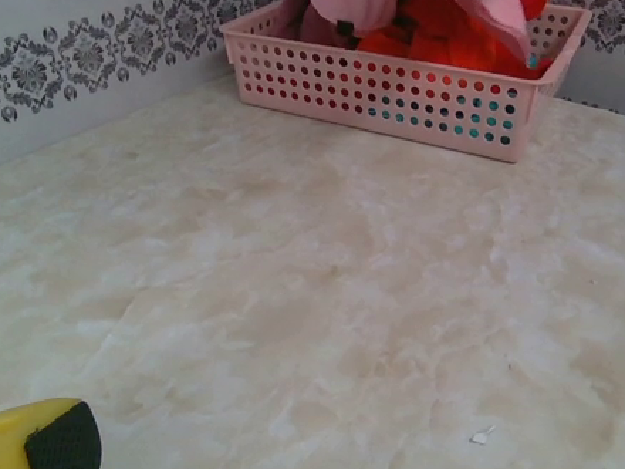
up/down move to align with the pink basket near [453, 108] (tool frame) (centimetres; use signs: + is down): 5.2
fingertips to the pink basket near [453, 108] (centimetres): 43.9
